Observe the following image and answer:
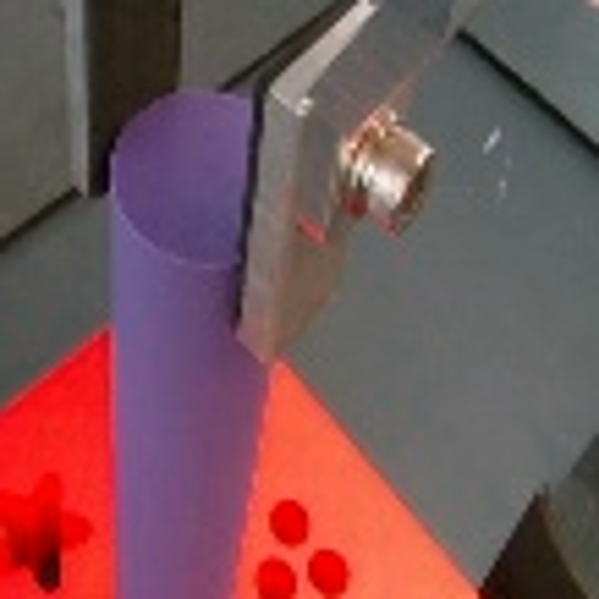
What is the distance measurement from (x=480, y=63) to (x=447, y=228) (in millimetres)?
115

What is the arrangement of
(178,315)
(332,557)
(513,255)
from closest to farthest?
(178,315) < (332,557) < (513,255)

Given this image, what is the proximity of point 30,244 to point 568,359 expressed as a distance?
0.271 meters

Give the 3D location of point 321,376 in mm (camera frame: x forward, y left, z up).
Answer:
(419, -9, -28)

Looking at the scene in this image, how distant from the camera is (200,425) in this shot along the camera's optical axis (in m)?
0.168

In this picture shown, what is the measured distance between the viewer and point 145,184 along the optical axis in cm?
14.9

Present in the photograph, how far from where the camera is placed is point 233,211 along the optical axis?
149 millimetres

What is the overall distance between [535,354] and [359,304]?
8.7 cm

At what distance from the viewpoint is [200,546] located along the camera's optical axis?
0.645 ft

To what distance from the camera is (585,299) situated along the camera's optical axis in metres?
0.475

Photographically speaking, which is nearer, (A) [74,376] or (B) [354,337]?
(A) [74,376]

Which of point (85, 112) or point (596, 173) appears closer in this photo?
point (85, 112)

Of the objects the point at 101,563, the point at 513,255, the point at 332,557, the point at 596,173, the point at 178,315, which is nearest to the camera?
the point at 178,315

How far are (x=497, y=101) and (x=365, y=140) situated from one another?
0.438 meters

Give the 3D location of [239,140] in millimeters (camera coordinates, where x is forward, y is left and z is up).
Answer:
(158, 11, 21)

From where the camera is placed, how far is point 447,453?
411mm

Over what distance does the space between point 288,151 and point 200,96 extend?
0.150 feet

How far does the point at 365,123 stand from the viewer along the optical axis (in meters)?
0.122

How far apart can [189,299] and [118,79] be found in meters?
0.033

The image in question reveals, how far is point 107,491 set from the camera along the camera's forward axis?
312 mm

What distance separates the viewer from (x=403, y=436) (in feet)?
1.347

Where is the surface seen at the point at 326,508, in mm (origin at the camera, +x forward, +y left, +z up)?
(327, -10, -59)

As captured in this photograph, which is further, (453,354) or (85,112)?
(453,354)
